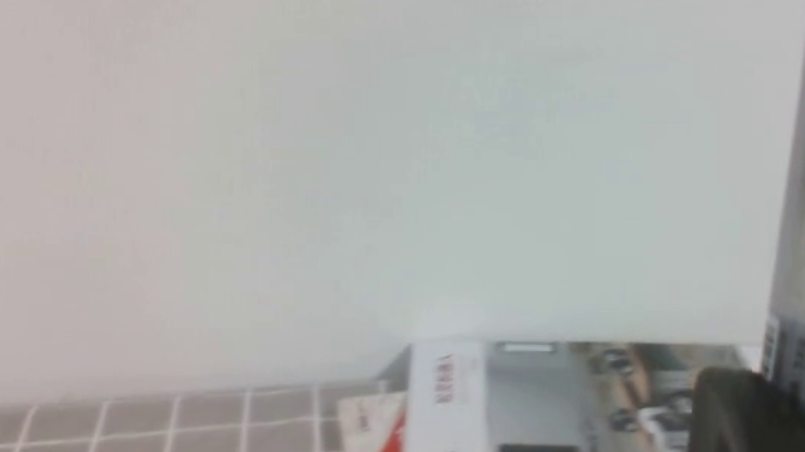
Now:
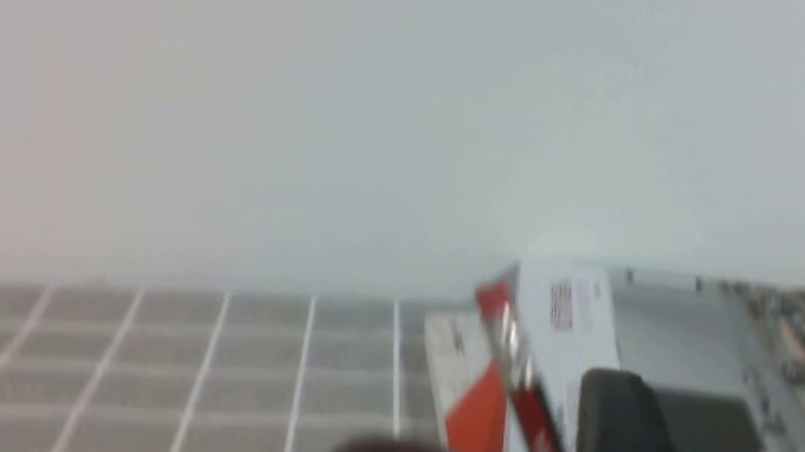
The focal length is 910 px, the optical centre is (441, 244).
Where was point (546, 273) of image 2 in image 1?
[433, 353]
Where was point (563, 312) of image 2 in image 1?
[445, 387]
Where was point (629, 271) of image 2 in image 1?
[500, 343]
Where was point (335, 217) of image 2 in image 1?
[260, 326]
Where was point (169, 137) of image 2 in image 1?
[118, 280]
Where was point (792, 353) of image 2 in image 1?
[619, 401]
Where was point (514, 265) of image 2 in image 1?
[409, 350]
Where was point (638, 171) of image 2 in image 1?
[496, 265]
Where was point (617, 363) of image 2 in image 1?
[485, 426]
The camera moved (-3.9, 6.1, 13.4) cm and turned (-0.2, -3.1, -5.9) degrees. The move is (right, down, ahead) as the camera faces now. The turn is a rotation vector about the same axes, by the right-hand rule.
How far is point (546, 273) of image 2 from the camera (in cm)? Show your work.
Same point in image 1: (433, 353)
Lens distortion: small
Corrected for the turn = (433, 353) rotated by (0.2, 3.1, 5.9) degrees = (471, 351)
Parallax in y = 351 - 273 = 78 px
Pixels from centre = 351 - 244 = 107 px
Depth = (focal length * move down - pixels from centre * move ahead) / parallax = (910 * 6.1 - 107 * 13.4) / 78 = (5551 - 1433.8) / 78 = 4117.2 / 78 = 52.8 cm
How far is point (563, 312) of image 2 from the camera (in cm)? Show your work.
Same point in image 1: (445, 387)
Lens distortion: small
Corrected for the turn = (445, 387) rotated by (0.2, 3.1, 5.9) degrees = (480, 386)
Parallax in x = 480 - 563 = -83 px
Pixels from centre = 480 - 441 = 39 px
Depth = (focal length * move right - pixels from centre * move ahead) / parallax = (910 * (-3.9) - 39 * 13.4) / (-83) = (-3549 - 522.6) / (-83) = -4071.6 / (-83) = 49.1 cm
